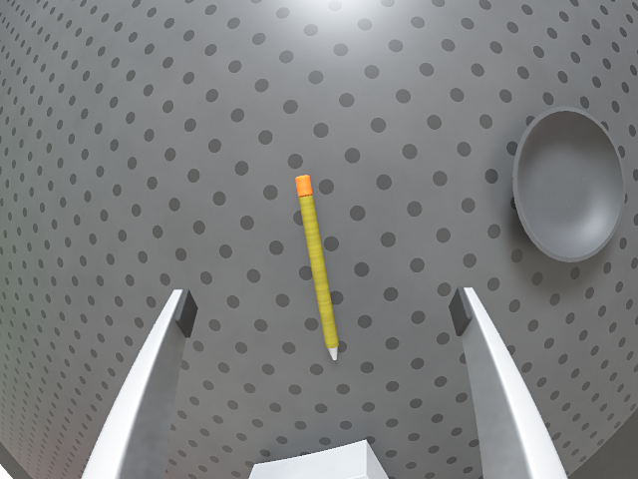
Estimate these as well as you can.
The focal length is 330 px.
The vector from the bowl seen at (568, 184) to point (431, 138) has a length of 0.105m.
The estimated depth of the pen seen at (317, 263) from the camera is 0.199m.
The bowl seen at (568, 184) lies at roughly 0.177m from the camera.
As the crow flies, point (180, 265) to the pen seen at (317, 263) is 0.100m.
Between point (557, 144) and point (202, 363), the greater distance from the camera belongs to point (202, 363).
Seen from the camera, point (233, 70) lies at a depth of 0.196m.
